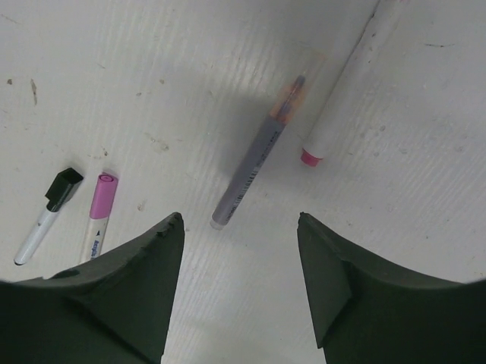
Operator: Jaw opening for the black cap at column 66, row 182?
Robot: 0.015 metres
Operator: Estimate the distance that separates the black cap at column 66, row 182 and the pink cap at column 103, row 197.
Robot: 0.025 metres
